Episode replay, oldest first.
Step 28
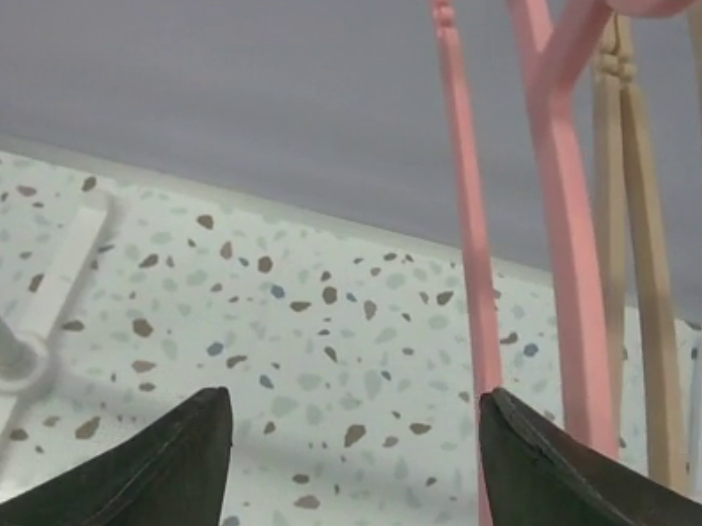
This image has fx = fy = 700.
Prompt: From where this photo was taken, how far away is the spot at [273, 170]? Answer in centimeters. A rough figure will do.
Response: 70

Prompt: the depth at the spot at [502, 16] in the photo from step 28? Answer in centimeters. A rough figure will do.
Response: 49

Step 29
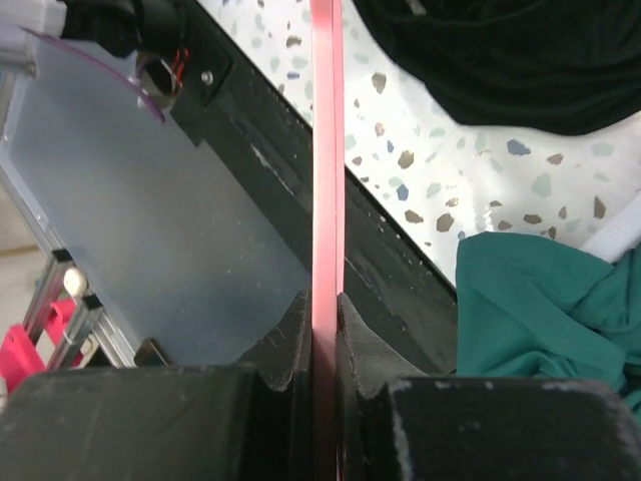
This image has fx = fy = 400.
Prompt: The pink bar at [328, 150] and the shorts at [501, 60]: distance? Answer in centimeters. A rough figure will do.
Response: 24

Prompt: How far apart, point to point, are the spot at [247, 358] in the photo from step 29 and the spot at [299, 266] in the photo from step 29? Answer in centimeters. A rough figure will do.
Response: 38

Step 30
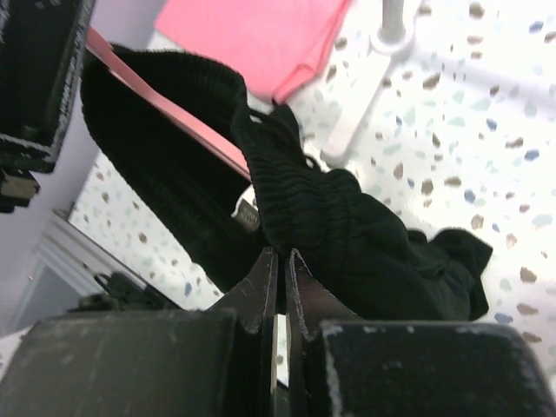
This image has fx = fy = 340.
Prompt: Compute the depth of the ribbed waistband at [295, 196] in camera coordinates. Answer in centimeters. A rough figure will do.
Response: 16

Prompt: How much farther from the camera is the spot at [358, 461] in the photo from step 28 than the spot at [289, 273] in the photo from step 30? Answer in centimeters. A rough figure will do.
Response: 48

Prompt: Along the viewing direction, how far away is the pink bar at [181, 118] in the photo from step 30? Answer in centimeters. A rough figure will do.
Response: 17

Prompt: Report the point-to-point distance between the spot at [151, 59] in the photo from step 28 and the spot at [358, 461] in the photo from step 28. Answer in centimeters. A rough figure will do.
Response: 39

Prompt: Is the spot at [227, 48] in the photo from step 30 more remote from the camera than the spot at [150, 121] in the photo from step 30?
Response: Yes

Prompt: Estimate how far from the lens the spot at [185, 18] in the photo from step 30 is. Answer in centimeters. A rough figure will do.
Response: 58

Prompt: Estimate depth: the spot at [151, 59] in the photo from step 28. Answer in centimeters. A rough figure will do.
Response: 61

